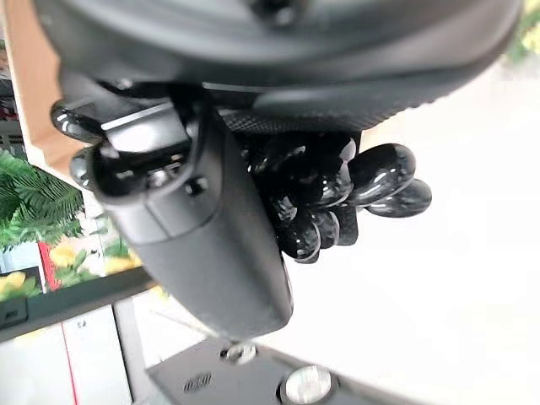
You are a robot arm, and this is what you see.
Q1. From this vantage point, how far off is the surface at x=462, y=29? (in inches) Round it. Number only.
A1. 2

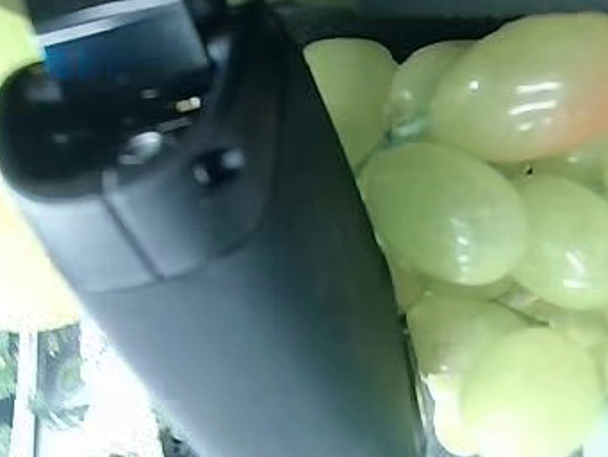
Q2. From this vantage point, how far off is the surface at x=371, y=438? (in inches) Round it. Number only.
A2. 3

